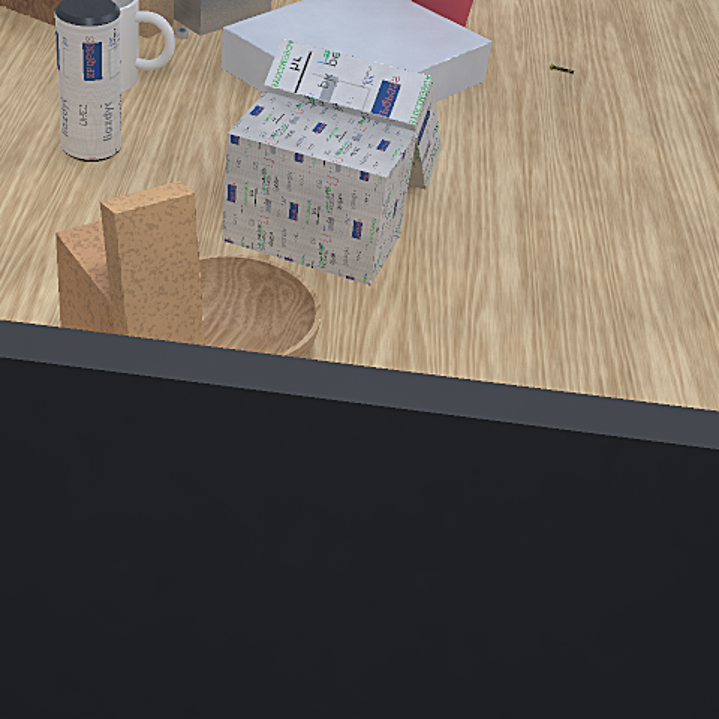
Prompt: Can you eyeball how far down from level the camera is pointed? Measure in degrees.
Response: 40°.

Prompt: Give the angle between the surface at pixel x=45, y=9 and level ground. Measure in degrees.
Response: 90°.

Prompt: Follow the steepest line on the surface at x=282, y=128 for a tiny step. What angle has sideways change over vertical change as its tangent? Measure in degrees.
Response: 90°.

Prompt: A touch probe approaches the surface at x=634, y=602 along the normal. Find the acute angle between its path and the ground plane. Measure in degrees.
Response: 0°.

